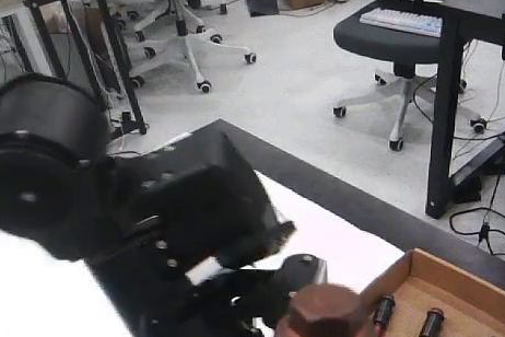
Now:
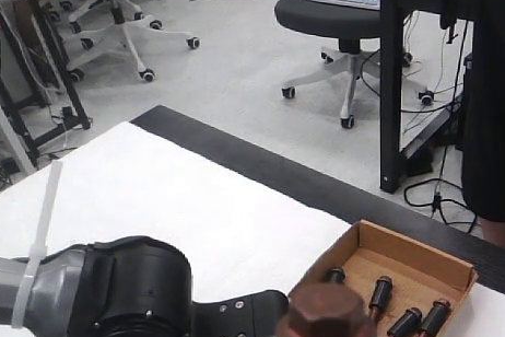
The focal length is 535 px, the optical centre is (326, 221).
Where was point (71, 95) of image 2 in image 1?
[131, 101]
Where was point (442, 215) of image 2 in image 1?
[488, 245]
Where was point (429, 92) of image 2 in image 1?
[481, 120]
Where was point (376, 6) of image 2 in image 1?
[435, 33]
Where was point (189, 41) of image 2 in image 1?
[247, 56]
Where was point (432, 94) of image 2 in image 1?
[485, 122]
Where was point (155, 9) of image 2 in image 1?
[217, 23]
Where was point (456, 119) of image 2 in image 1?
out of view
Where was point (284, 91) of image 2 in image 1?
[336, 110]
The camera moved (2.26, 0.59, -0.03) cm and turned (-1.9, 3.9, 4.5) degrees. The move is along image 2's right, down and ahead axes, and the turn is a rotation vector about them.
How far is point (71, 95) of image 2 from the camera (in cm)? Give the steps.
Same point in image 1: (131, 101)
Lens distortion: small
With the camera's turn undone = (131, 101) rotated by (1.9, -3.9, -4.5) degrees = (77, 96)
Shift in x = 77 - 71 = 6 px, too small to triangulate
Depth ~ 230.3 cm
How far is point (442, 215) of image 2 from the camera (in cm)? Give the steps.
Same point in image 1: (488, 245)
Lens distortion: small
With the camera's turn undone = (488, 245) rotated by (1.9, -3.9, -4.5) degrees = (450, 216)
Shift in x = 450 - 442 = 8 px, too small to triangulate
Depth ~ 168.2 cm
